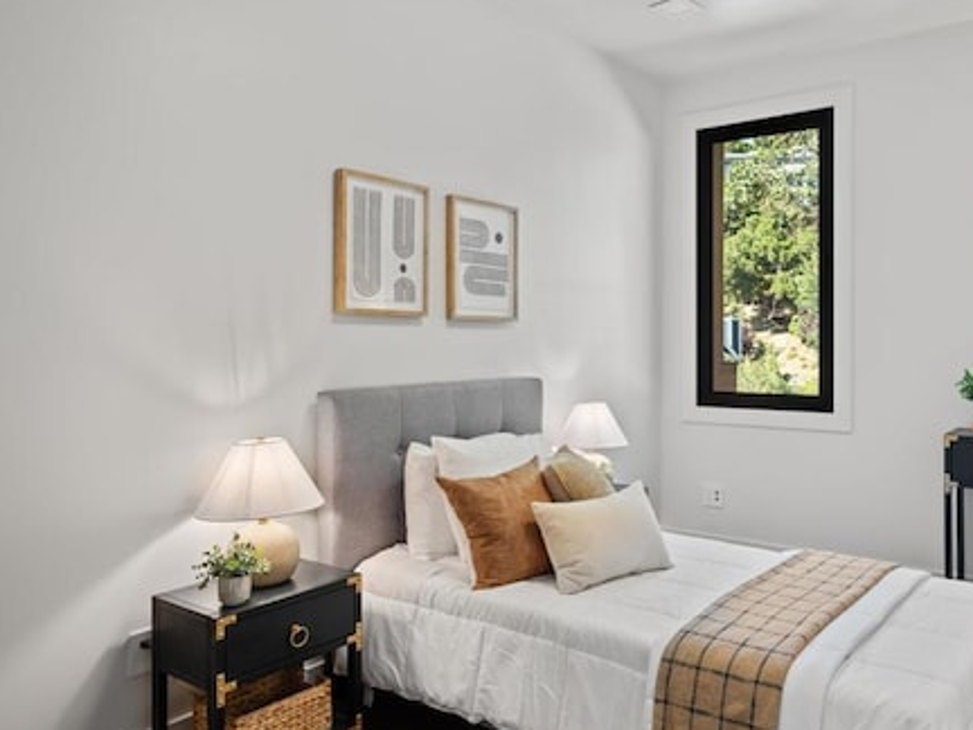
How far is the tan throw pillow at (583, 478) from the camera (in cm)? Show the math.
Endpoints: (542, 474), (611, 474)
Actual span: about 24.4 cm
Span in the image = 611 - 542 = 69 px
Focal length: about 800 px
Distance from the camera = focal length * actual span / span in the image = 800 * 24.4 / 69 = 282.9 cm
